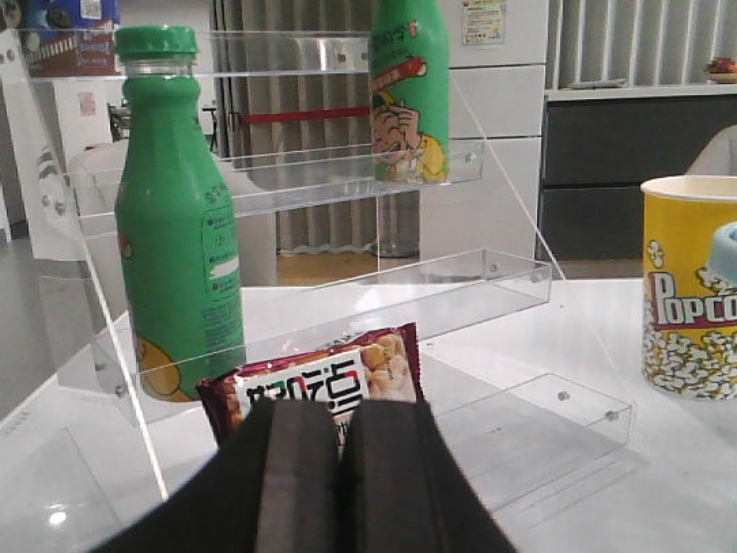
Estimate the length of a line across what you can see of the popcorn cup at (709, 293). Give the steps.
Real size ≈ 20.0 cm
Edge pixels: (709, 175), (709, 398)
Apparent size = 398 - 175 = 223 px
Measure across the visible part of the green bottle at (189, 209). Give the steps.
Real size ≈ 6.3 cm
Edge pixels: (115, 219), (232, 204)
Apparent size = √((232 - 115)² + (219 - 204)²) = 118 px
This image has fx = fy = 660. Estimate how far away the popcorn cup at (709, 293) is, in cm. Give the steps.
Distance from the camera = focal length · real size / apparent size = 660 · 20.0 / 223 = 59.2 cm
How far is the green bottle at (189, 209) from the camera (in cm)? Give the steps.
Distance from the camera = focal length · real size / apparent size = 660 · 6.3 / 118 = 35.2 cm
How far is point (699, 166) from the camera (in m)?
1.619
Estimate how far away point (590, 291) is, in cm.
87.1
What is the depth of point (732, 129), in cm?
159.0
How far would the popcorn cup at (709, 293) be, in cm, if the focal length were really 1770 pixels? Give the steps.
Distance from the camera = focal length · real size / apparent size = 1770 · 20.0 / 223 = 158.7 cm
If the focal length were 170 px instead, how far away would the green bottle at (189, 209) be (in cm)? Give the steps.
Distance from the camera = focal length · real size / apparent size = 170 · 6.3 / 118 = 9.1 cm
